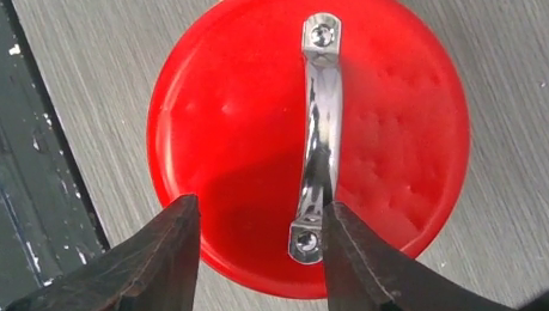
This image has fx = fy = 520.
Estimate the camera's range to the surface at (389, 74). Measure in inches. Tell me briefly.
Seen from the camera, the surface at (389, 74) lies at a depth of 6.3 in.
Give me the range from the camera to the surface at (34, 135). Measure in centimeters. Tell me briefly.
Along the camera's viewing axis, the surface at (34, 135) is 37.6 cm out.
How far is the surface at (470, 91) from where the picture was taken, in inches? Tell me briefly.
From where the picture was taken, the surface at (470, 91) is about 12.1 in away.
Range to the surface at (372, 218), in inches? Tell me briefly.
From where the picture was taken, the surface at (372, 218) is about 6.4 in away.
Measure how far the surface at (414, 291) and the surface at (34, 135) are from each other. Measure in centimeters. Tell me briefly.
The surface at (414, 291) and the surface at (34, 135) are 35.6 cm apart.
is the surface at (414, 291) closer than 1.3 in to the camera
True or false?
False
